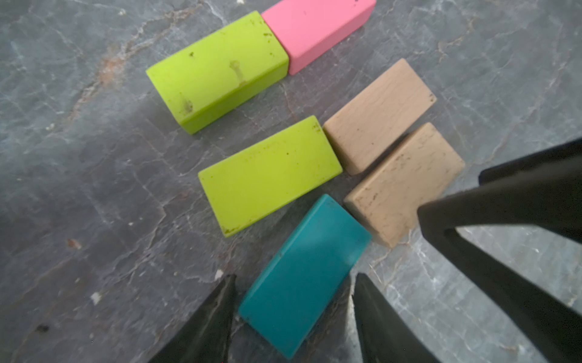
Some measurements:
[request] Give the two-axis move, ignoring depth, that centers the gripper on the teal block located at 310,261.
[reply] 0.3 inches right; 0.6 inches up.
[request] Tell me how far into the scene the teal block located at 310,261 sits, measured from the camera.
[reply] 3.5 inches.
